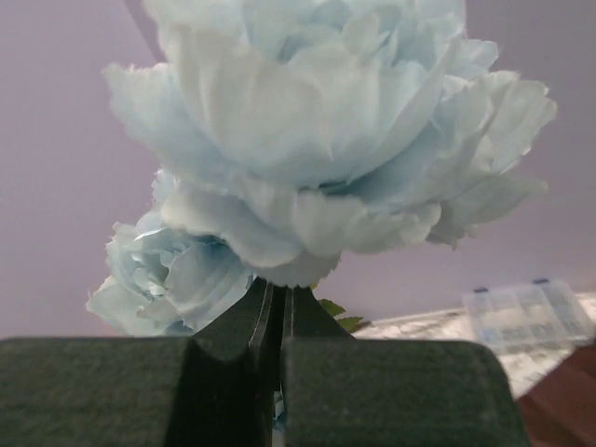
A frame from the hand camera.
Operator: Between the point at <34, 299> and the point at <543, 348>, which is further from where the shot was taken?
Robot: the point at <34, 299>
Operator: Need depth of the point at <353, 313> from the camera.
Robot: roughly 90.0 cm
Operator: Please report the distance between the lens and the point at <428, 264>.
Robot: roughly 78.0 cm
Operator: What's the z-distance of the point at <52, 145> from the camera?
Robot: roughly 66.5 cm
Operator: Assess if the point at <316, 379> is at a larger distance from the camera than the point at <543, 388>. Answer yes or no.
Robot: no
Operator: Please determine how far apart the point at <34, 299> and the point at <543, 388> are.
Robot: roughly 114.9 cm
